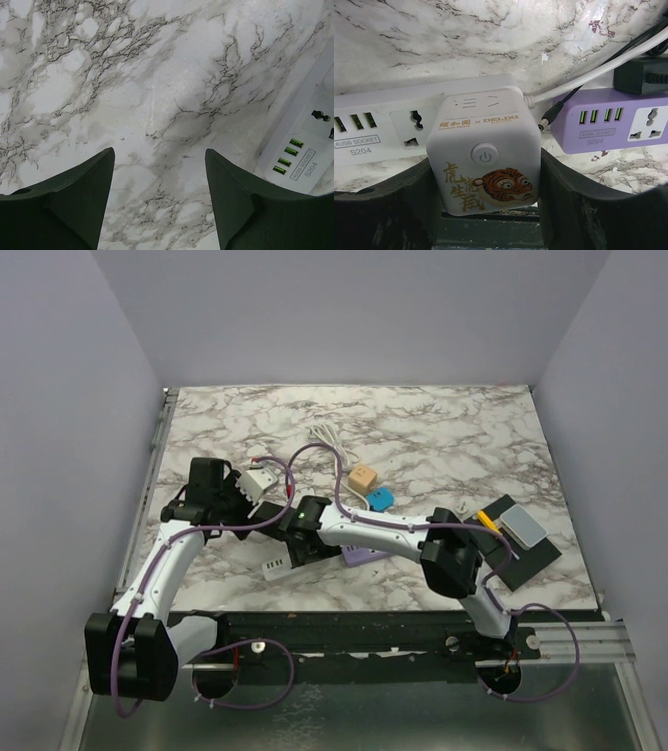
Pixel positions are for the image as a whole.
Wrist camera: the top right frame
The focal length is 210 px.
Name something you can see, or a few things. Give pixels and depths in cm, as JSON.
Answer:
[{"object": "cube plug", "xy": [484, 156], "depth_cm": 10.3}]

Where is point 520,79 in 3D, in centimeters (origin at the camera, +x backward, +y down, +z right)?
(-17.6, -4.0, 1.5)

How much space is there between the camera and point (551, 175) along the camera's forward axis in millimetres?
100

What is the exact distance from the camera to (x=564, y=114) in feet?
0.554

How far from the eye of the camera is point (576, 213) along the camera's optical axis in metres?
0.071

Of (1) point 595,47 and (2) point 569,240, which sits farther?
(1) point 595,47

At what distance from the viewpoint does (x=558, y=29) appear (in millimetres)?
160

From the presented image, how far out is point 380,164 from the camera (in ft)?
0.658

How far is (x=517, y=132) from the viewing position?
101 mm

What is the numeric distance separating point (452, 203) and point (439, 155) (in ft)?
0.107

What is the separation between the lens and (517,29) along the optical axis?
15.7 centimetres

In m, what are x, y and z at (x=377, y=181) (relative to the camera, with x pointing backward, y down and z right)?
(-0.210, 0.057, -0.130)

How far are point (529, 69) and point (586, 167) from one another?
0.449ft

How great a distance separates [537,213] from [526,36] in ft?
0.722

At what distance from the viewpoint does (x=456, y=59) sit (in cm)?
16.2

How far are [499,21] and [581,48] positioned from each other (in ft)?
0.234

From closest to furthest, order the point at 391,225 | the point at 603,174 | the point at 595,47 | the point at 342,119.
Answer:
1. the point at 391,225
2. the point at 342,119
3. the point at 595,47
4. the point at 603,174

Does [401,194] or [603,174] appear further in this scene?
[603,174]
